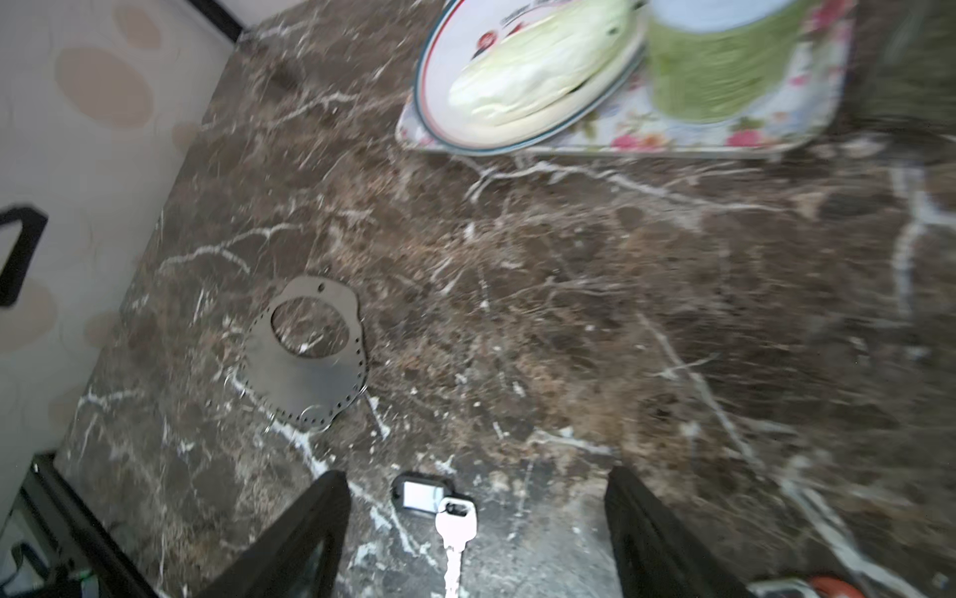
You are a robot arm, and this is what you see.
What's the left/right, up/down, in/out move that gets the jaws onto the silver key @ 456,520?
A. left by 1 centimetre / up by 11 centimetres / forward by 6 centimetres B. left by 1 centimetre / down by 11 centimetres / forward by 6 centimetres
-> B
